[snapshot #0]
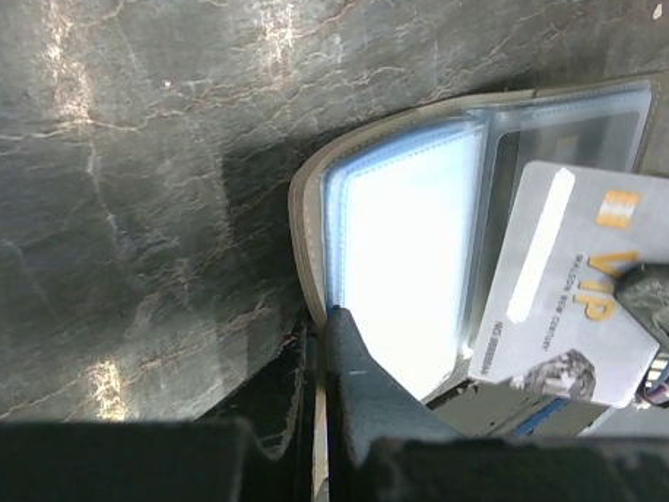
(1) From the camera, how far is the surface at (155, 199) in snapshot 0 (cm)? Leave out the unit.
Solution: 11.7
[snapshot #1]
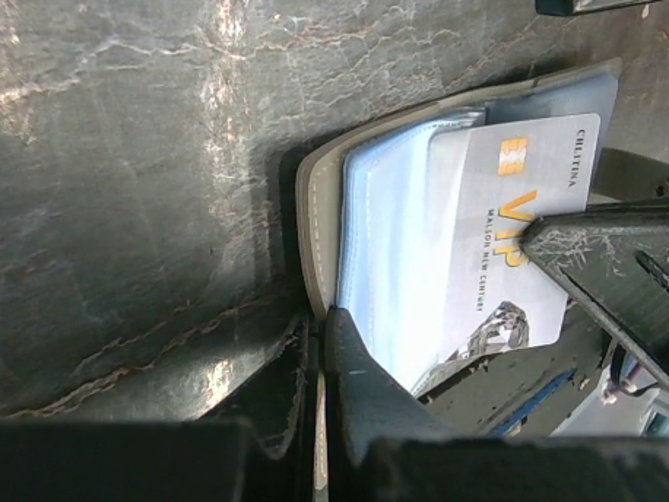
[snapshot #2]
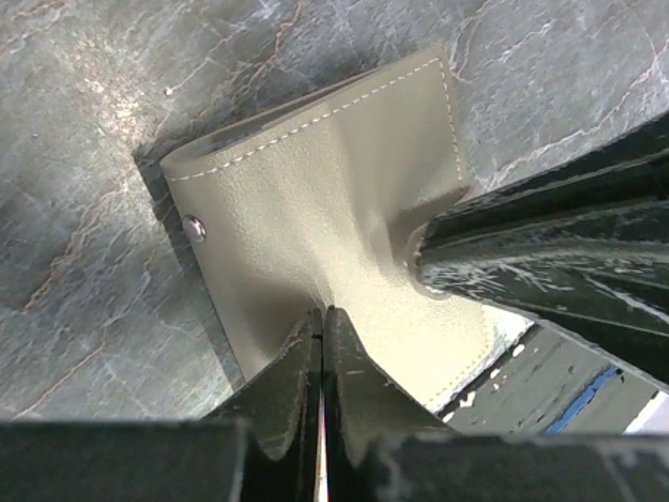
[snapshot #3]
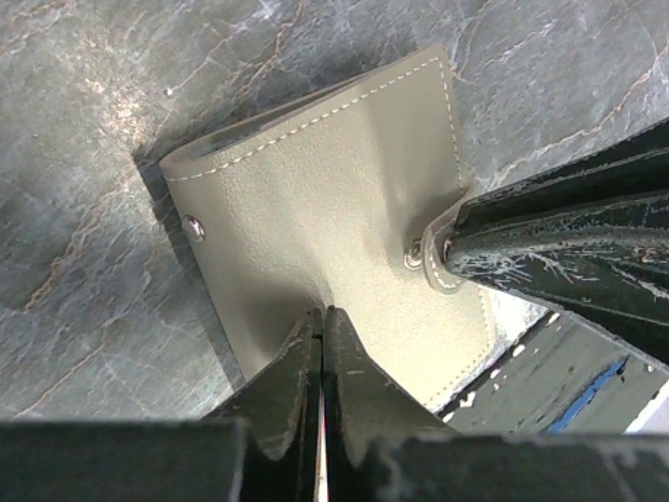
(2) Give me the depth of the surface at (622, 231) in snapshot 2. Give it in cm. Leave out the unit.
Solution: 10.7
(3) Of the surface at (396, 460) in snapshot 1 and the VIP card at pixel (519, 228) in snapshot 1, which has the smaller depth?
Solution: surface at (396, 460) in snapshot 1
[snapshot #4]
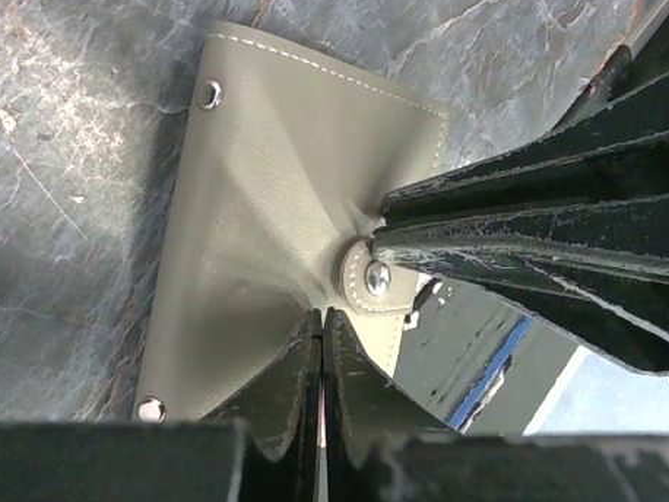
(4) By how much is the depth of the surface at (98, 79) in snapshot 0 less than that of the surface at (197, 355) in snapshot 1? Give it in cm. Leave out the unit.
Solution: 2.9
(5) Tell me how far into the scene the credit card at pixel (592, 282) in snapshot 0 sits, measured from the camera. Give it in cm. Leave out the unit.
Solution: 17.1
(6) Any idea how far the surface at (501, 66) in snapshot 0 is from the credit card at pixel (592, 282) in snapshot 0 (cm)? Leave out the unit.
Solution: 7.1
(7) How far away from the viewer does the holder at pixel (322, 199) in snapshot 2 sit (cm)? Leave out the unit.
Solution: 13.6
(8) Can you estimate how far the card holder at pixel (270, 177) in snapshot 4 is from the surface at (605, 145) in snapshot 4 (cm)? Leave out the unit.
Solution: 7.1
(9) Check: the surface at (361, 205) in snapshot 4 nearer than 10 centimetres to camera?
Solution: no
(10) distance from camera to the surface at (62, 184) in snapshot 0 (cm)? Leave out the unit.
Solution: 10.3
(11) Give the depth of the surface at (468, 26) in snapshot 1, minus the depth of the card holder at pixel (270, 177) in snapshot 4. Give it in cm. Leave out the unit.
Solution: 2.5
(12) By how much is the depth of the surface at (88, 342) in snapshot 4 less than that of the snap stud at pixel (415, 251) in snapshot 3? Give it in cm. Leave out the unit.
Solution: 3.1
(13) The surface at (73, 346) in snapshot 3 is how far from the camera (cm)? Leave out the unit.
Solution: 12.9
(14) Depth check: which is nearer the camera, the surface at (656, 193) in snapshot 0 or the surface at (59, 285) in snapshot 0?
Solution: surface at (59, 285) in snapshot 0
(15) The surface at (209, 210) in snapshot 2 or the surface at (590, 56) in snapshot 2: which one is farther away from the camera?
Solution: surface at (590, 56) in snapshot 2
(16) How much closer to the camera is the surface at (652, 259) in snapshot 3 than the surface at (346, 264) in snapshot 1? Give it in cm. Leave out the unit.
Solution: 2.0
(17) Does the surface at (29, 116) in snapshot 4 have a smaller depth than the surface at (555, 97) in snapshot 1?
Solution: yes
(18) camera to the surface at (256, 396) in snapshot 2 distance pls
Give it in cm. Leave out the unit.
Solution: 9.0
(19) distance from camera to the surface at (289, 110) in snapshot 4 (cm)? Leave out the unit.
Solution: 13.2
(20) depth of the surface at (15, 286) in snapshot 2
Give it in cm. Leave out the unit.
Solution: 11.8
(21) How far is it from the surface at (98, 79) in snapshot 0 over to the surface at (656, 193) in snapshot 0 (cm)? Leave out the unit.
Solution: 13.9
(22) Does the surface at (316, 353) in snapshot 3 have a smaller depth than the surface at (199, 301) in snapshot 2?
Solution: yes
